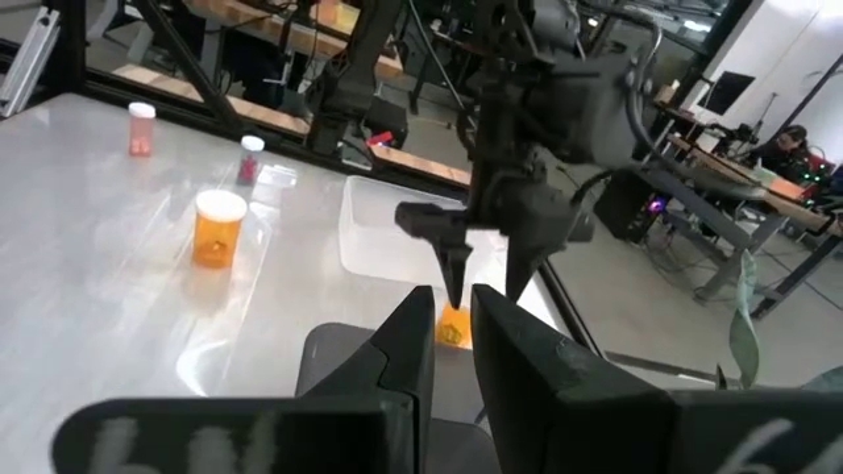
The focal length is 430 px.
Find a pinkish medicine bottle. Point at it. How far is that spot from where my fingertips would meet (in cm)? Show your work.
Where the fingertips would meet: pixel (459, 309), depth ≈ 10.9 cm
Pinkish medicine bottle: pixel (141, 111), depth ≈ 50.0 cm
Ahead = object depth - fingertip depth = 50.0 - 10.9 = 39.1 cm
Right of the fingertips ≈ -33.5 cm
Down from the fingertips ≈ -16.5 cm
Distance = sqrt(ahead^2 + right^2 + down^2) = sqrt(39.1^2 + (-33.5)^2 + (-16.5)^2) = 54.1 cm
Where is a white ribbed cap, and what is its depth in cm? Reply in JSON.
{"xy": [250, 142], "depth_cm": 53.5}
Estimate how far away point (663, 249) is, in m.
3.458
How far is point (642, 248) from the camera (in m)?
3.339
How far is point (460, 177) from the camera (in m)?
0.830
